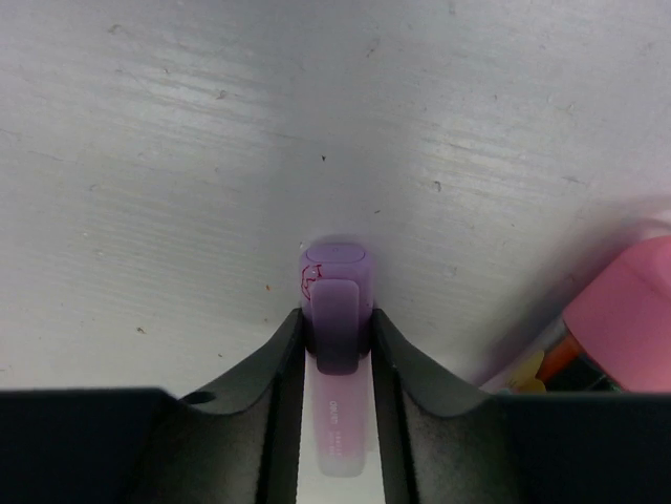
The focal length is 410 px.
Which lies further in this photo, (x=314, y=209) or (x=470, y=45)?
(x=314, y=209)

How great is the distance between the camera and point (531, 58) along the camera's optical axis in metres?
0.102

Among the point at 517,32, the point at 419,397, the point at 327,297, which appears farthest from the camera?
the point at 327,297

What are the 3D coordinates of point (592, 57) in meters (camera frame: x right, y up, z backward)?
(0.062, 0.050, -0.101)

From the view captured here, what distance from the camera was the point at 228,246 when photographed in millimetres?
136

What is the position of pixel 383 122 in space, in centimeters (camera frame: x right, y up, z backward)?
(1.1, 3.7, -11.2)

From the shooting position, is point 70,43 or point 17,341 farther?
point 17,341

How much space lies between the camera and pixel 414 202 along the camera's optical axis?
125mm

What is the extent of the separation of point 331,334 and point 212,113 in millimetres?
74

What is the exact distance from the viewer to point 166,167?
122 mm

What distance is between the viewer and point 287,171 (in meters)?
0.121

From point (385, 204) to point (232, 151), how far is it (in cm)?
4.7

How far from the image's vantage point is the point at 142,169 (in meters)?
0.123

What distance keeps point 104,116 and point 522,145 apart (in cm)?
11.7

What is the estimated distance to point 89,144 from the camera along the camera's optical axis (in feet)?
0.391

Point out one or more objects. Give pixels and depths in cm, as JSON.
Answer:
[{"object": "pink tube", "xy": [629, 309], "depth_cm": 11.1}, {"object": "table", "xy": [158, 158], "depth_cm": 12.0}, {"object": "purple marker", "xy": [333, 277], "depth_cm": 12.4}]

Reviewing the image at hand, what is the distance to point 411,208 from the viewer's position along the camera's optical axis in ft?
0.413

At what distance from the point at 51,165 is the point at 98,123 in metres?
0.022
